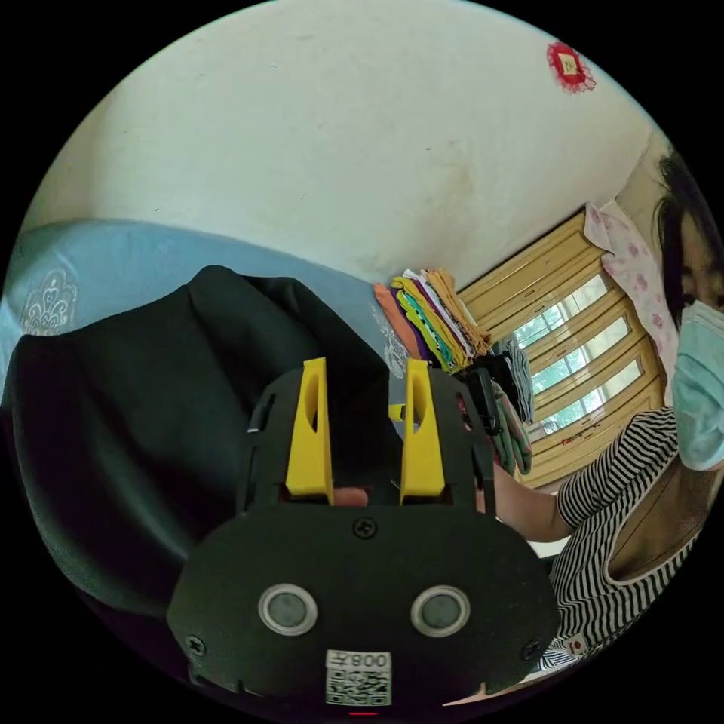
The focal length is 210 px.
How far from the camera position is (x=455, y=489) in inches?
2.40

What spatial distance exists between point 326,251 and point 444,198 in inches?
18.91

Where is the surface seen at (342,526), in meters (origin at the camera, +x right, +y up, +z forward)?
(-0.006, -0.042, 0.047)

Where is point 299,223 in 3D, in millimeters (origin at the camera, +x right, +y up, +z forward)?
(-182, 404, 487)

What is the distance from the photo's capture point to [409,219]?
643 mm

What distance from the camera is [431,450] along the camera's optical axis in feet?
0.24

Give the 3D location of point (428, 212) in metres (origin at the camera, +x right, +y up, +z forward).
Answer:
(0.236, 0.587, 0.640)

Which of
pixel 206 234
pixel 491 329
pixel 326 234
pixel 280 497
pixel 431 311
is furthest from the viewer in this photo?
pixel 491 329

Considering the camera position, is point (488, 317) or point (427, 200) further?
point (488, 317)

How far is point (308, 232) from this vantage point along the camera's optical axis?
530 mm

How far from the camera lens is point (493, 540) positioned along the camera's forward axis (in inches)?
1.60

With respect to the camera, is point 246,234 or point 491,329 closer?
point 246,234

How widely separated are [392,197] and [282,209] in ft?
1.11

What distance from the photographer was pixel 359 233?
2.042 ft

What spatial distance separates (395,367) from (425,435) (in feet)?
1.99

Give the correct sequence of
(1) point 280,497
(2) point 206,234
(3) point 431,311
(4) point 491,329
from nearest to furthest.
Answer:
(1) point 280,497 < (2) point 206,234 < (3) point 431,311 < (4) point 491,329

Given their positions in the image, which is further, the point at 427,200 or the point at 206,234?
the point at 427,200

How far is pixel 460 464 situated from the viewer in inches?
2.68

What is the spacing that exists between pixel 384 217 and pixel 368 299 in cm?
31.1

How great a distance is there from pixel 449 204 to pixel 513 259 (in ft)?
4.06

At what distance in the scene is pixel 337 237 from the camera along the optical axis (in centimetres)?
59.8

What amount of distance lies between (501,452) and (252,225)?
110.2 centimetres

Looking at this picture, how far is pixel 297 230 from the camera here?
1.654 ft
